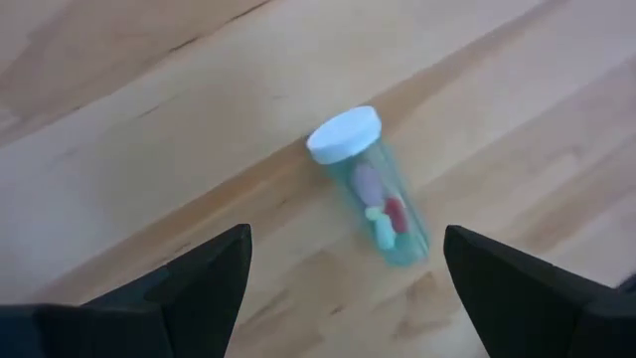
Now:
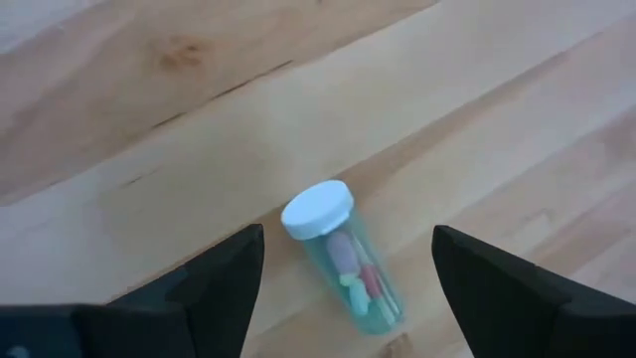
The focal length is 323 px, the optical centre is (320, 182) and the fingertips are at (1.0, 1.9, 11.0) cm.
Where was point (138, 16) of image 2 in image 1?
out of view
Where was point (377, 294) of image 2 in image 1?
[403, 230]
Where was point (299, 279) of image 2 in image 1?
[326, 209]
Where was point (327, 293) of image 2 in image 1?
[355, 224]
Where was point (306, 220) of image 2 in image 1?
[332, 144]
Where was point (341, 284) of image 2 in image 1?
[367, 218]
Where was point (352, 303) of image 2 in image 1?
[378, 238]
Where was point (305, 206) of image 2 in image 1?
[332, 131]
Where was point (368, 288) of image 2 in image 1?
[393, 224]
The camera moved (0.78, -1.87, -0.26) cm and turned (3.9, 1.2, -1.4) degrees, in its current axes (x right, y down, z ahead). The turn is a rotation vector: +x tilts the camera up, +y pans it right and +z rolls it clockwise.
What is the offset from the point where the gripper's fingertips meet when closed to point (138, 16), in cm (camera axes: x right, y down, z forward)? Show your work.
Match in image 1: out of view, so can't triangulate
Depth by eye ≈ 10.0 cm
Right of the camera = (x - centre x) · depth / focal length = (138 - 320) · 10.0 / 323 = -5.6 cm
Down from the camera = (y - centre y) · depth / focal length = (16 - 182) · 10.0 / 323 = -5.1 cm
From the fingertips = (right, down, depth) - fingertips = (-5.6, -5.1, 10.0) - (1.0, 1.9, 11.0) = (-6.6, -7.0, -1.0) cm
Is that point where the fingertips would close? no
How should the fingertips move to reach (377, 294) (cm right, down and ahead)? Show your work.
Match in image 1: (403, 230)
Lens distortion: small
Without the rotation = (403, 230) rotated by (-3.9, -1.2, 1.4) degrees = (395, 254)
Parallax in y = 254 - 294 = -40 px
Pixels from centre = 254 - 182 = 72 px
Depth = (focal length · move down - pixels from centre · move ahead) / parallax = (323 · (-1.87) - 72 · (-0.26)) / (-40) = (-604.01 - (-18.72)) / (-40) = -585.29 / (-40) = 14.6 cm
Right of the camera = (x - centre x) · depth / focal length = (377 - 320) · 14.6 / 323 = 2.6 cm
Down from the camera = (y - centre y) · depth / focal length = (294 - 182) · 14.6 / 323 = 5.1 cm
From the fingertips = (right, down, depth) - fingertips = (2.6, 5.1, 14.6) - (1.0, 1.9, 11.0) = (1.6, 3.2, 3.6) cm
Is that point where the fingertips would close? no
